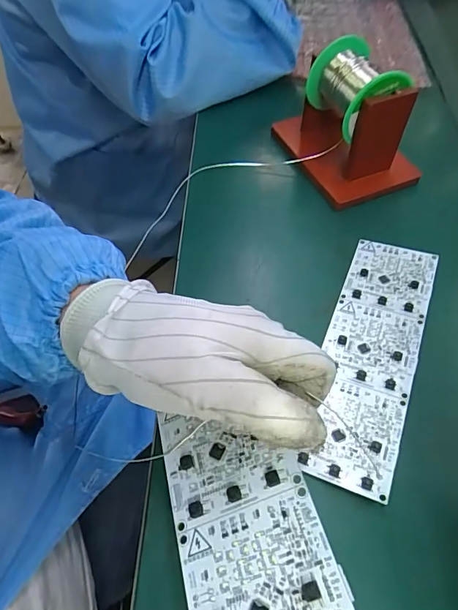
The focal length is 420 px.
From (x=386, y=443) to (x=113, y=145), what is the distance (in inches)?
24.87

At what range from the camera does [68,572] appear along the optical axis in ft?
1.023

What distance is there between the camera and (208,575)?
0.184 meters

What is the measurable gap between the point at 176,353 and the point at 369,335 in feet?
0.620

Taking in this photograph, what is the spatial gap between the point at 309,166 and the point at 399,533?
13.12 inches

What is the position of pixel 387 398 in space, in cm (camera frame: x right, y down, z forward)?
(10.9, 6.5, 28.6)

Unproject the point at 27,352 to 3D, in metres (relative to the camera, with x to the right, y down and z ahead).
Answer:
(-0.111, 0.026, 0.230)

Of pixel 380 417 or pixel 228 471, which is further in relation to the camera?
pixel 380 417

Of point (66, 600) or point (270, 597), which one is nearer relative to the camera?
point (270, 597)

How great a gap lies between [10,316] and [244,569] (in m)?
0.174

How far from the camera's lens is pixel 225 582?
18.1 cm

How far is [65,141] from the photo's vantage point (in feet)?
2.331

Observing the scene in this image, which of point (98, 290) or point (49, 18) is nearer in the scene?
point (98, 290)

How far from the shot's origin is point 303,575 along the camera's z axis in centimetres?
17.3

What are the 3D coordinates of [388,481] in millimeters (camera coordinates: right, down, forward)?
(99, 109, 257)

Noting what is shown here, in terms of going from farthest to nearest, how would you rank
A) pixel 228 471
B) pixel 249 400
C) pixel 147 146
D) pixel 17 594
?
pixel 147 146
pixel 17 594
pixel 228 471
pixel 249 400

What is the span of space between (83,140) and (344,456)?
25.89 inches

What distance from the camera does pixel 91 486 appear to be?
0.343 m

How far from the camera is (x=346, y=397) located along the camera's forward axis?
0.954 ft

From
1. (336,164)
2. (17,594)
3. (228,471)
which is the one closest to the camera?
(228,471)

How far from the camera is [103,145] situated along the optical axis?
0.699m

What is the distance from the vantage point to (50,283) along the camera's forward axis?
228 millimetres

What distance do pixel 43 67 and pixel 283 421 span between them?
694 mm
